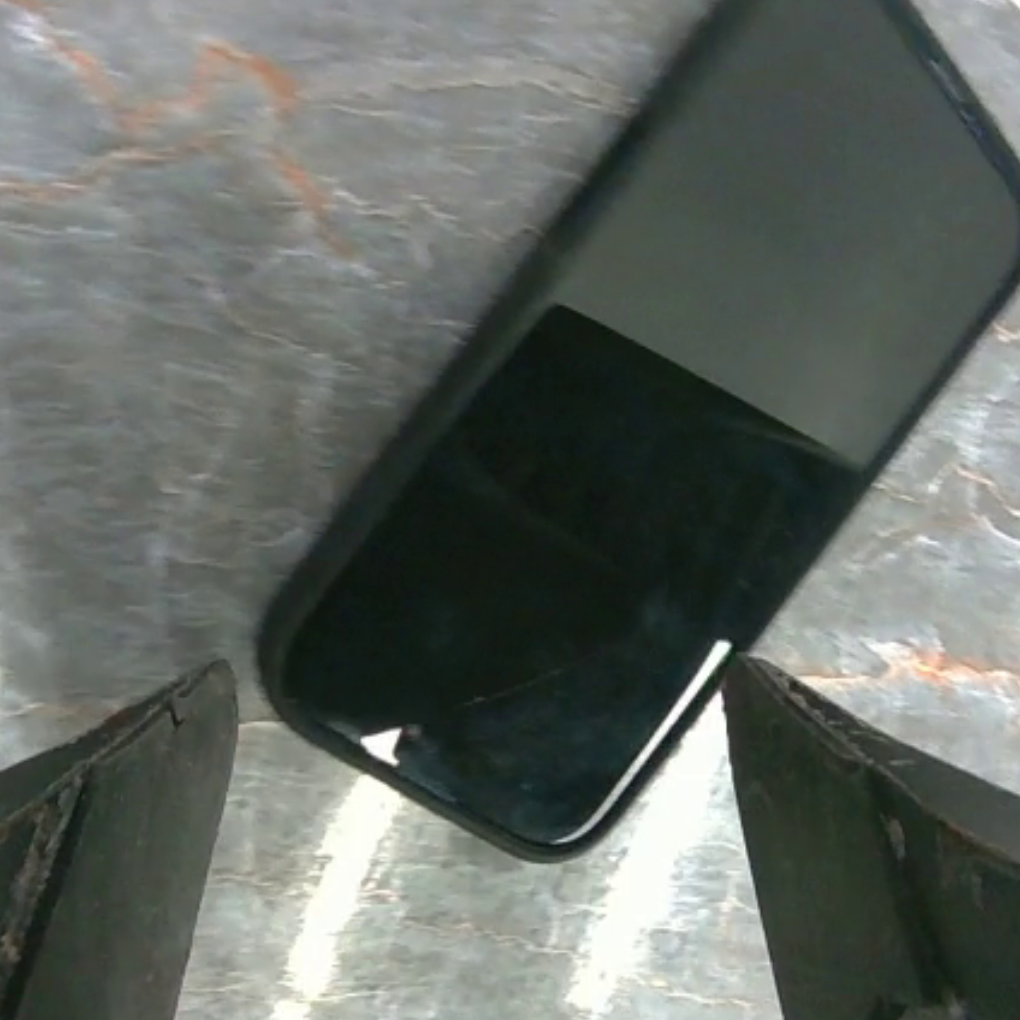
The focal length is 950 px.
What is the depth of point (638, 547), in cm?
16.7
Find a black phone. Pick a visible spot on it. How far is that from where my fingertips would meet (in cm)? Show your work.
Where the fingertips would meet: pixel (479, 672), depth ~ 14.9 cm
Black phone: pixel (734, 321), depth ~ 15.9 cm
Ahead = object depth - fingertip depth = 15.9 - 14.9 = 1.0 cm
Right of the fingertips ~ 4.3 cm
Down from the fingertips ~ -5.8 cm
Distance = sqrt(ahead**2 + right**2 + down**2) = sqrt(1.0**2 + 4.3**2 + (-5.8)**2) = 7.3 cm
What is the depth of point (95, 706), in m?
0.148
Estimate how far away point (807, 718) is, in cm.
11.3
